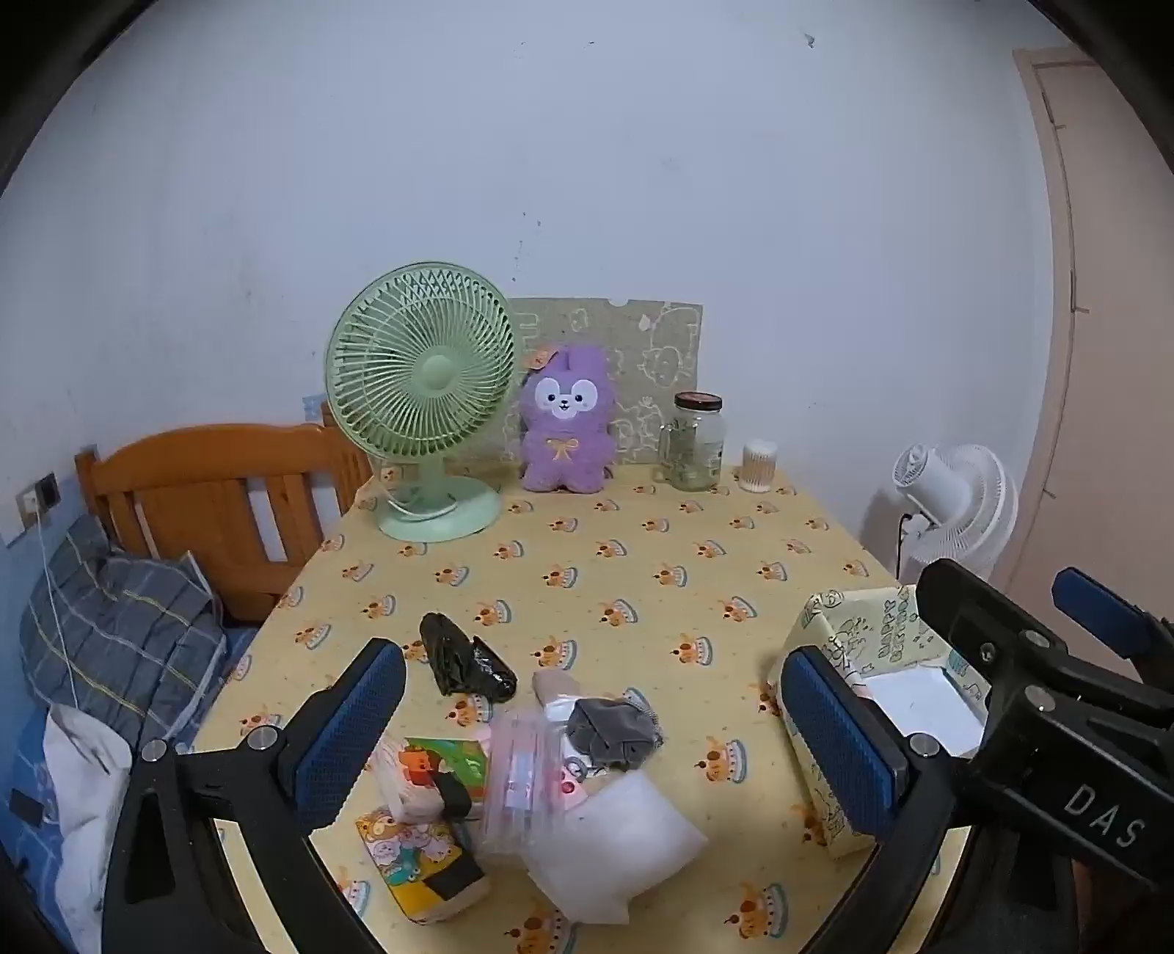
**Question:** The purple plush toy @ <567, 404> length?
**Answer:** 9.0 inches

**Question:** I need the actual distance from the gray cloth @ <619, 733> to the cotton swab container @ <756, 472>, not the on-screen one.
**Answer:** 21.1 inches

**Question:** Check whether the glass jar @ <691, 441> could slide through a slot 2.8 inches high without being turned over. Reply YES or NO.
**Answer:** NO

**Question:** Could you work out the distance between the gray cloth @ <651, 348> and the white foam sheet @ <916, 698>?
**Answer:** 24.4 inches

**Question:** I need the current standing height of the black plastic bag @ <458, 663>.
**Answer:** 1.7 inches

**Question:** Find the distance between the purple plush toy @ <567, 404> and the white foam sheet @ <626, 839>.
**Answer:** 23.4 inches

